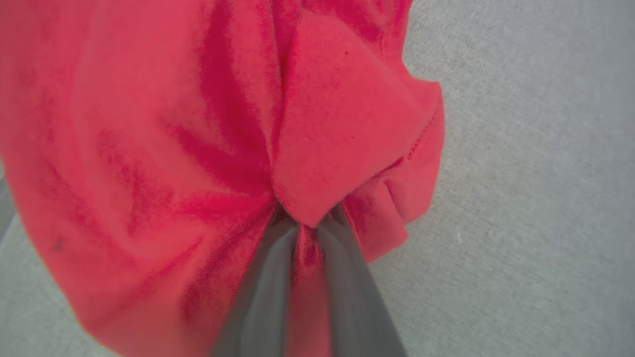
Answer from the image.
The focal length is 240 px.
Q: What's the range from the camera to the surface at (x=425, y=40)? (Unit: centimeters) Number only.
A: 14.1
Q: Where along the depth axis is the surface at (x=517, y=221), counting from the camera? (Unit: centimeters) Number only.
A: 12.5
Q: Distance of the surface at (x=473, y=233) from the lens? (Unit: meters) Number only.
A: 0.124
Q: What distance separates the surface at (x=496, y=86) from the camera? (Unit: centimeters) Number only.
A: 13.8
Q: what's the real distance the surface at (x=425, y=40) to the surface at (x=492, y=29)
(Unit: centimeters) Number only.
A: 4.7
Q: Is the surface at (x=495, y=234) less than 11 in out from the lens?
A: yes
